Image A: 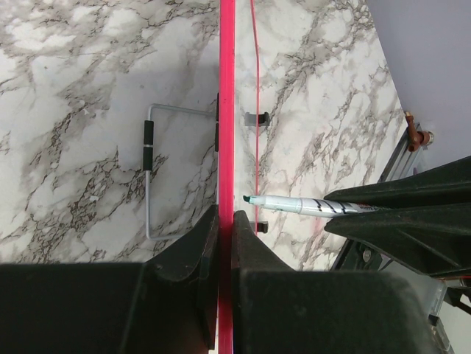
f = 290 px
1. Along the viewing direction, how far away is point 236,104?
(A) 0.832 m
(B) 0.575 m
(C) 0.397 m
C
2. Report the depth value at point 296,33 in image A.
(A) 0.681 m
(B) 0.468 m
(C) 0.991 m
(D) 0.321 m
B
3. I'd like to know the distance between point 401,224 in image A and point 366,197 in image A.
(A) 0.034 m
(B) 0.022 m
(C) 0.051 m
B
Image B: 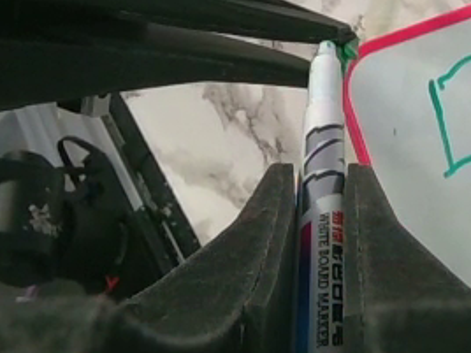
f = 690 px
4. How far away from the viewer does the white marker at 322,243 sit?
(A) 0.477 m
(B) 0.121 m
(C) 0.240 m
B
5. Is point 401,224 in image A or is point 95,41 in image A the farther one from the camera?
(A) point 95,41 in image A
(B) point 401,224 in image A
A
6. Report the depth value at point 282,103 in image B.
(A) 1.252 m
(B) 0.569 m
B
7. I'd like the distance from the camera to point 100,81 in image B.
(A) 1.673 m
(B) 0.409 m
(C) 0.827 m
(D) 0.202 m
D
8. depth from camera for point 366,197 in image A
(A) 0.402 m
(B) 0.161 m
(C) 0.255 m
B
